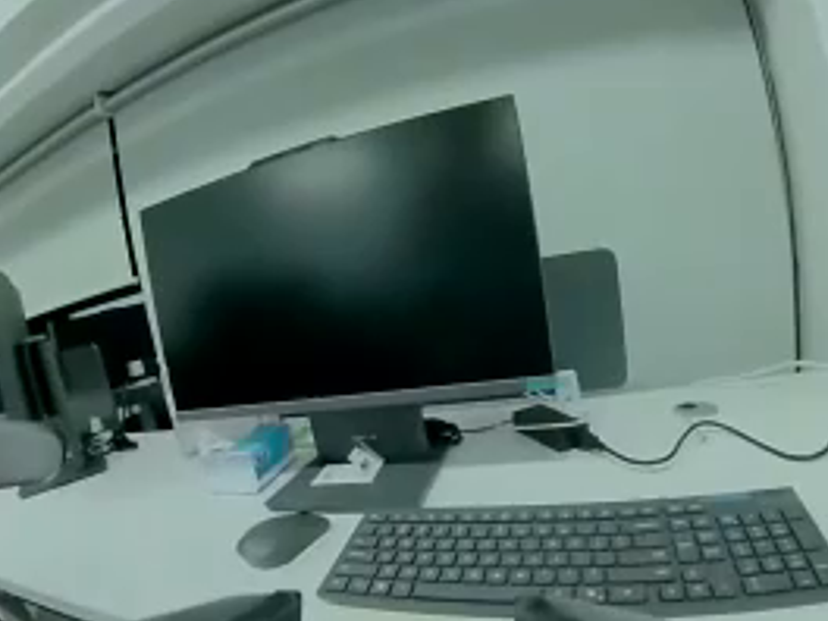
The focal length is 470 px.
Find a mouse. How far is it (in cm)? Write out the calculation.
Pixel: (280, 531)
Edges: (247, 564), (309, 515)
Size in the image = √((309 - 247)² + (564 - 515)²) = 79 px
Physical size ≈ 8.6 cm
Depth = focal length × physical size / size in the image = 470 × 8.6 / 79 = 51.2 cm
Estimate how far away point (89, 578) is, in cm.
46.6
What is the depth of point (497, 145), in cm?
46.9
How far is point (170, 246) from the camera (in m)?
0.612
